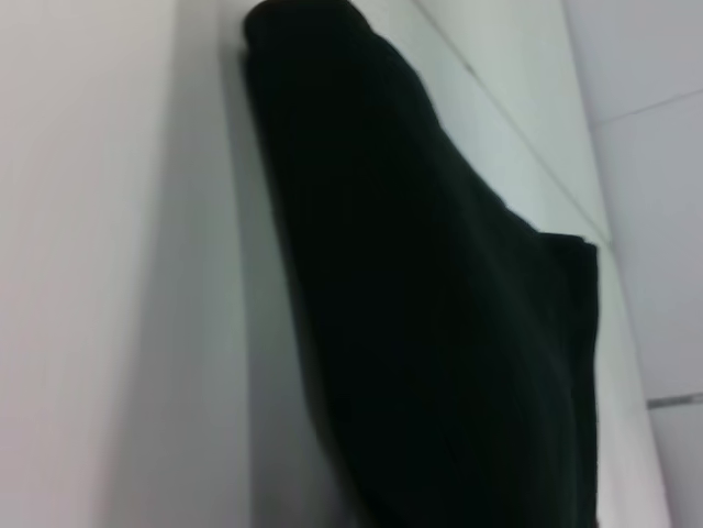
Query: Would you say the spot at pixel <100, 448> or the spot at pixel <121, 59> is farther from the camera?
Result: the spot at pixel <121, 59>
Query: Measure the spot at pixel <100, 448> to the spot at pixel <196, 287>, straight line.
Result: About 53 millimetres apart.
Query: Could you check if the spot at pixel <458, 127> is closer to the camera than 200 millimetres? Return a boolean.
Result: False
